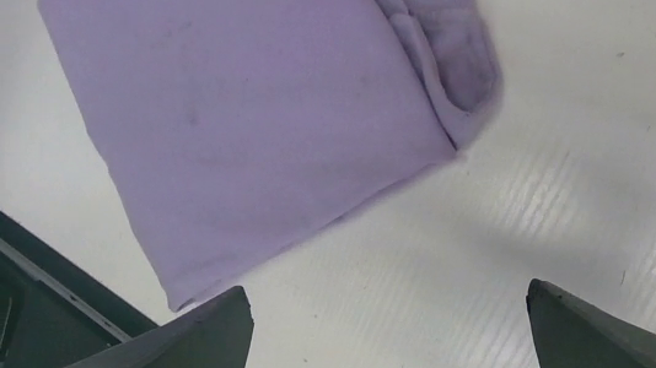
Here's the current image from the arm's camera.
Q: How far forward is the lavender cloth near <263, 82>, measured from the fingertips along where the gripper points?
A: Approx. 6.7in.
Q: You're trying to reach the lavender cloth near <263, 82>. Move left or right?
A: Left.
